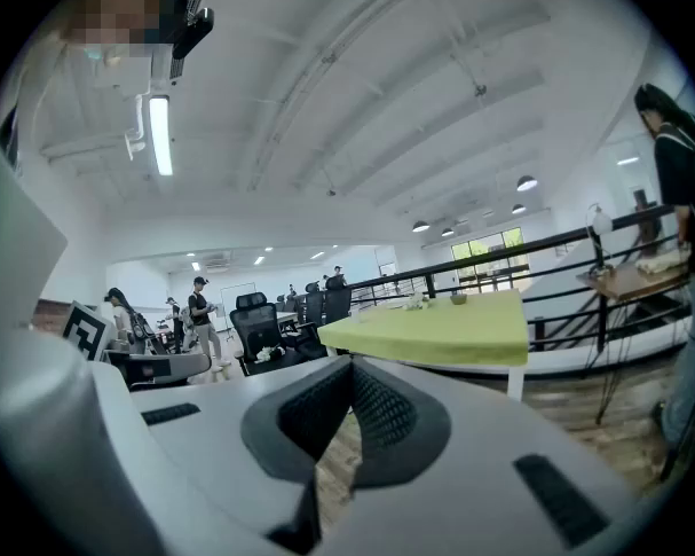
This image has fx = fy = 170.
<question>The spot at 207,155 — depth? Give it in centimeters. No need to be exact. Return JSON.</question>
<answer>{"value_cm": 203}</answer>
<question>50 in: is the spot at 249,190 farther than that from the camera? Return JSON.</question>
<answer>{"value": true}</answer>
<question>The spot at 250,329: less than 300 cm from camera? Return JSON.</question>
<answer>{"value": true}</answer>
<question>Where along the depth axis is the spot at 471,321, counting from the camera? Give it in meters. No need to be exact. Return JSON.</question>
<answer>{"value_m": 0.64}</answer>
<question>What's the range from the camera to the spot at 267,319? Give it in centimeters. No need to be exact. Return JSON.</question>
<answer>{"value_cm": 183}</answer>
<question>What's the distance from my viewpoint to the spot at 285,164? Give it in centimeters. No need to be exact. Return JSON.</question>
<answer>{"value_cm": 302}</answer>
